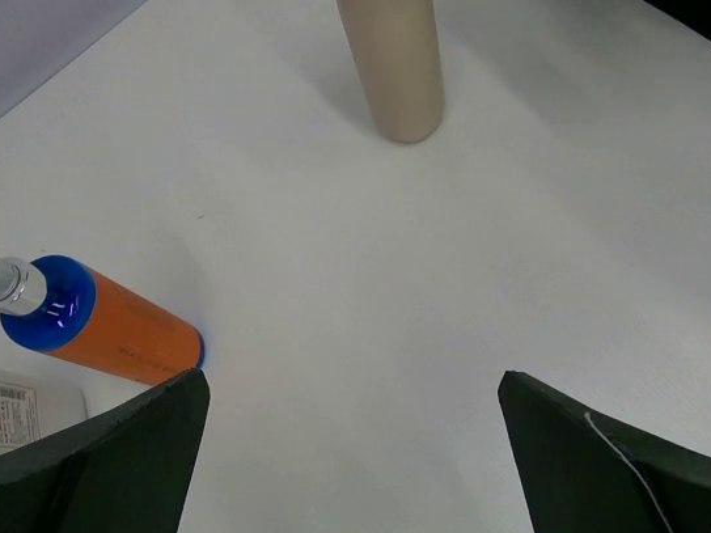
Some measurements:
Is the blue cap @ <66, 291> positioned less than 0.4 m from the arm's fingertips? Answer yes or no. Yes.
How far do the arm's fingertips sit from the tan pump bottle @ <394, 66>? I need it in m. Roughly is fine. 0.27 m.
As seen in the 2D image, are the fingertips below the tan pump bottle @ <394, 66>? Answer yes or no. Yes.
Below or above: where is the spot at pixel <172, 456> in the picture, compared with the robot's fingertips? Below.
